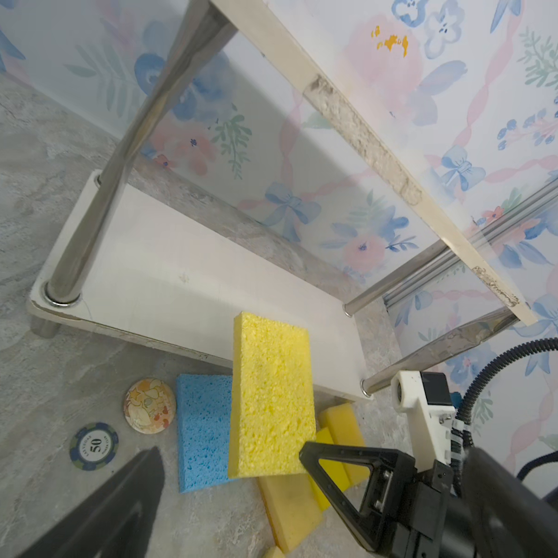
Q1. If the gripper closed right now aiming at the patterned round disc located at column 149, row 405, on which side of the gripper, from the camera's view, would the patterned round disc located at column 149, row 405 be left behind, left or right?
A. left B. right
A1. A

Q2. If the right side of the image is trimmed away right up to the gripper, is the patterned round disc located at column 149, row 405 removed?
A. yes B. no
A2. B

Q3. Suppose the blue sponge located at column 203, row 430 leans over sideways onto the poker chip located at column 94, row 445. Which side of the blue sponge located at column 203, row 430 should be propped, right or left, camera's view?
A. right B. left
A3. B

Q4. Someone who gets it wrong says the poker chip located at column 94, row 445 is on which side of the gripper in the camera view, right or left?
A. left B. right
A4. B

